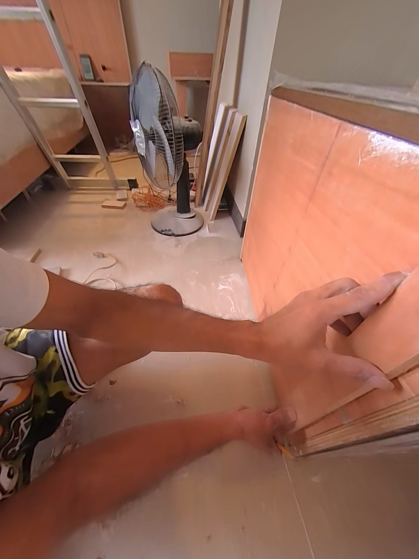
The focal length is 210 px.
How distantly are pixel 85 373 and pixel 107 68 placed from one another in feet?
8.144

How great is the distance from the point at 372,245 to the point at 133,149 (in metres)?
2.376

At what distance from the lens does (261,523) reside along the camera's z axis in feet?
1.298

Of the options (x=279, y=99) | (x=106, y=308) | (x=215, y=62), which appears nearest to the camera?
(x=106, y=308)

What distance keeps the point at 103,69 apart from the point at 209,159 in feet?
4.937

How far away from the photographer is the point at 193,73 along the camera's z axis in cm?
155.6

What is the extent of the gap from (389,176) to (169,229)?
974 mm

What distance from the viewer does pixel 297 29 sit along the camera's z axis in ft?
2.453

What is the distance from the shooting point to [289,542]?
0.378 m

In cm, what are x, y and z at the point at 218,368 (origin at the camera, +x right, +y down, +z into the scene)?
(2.6, 26.6, 60.8)

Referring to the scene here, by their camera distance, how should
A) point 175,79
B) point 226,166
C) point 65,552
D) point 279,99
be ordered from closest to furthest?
point 65,552 → point 279,99 → point 226,166 → point 175,79

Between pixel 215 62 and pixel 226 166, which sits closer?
pixel 215 62

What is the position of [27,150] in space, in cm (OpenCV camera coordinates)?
(-93.2, -65.8, 104.2)

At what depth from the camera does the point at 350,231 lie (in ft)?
0.936

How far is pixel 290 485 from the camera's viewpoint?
16.94 inches

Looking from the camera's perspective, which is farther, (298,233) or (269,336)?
(298,233)

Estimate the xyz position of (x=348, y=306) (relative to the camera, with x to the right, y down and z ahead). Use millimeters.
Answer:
(141, 28, 211)

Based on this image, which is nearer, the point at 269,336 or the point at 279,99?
the point at 269,336

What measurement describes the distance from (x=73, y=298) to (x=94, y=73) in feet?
7.868

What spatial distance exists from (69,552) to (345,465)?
0.569 meters

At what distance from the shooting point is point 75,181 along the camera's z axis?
1.406 metres

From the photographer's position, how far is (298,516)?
0.400 m

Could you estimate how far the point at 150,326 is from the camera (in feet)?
0.903
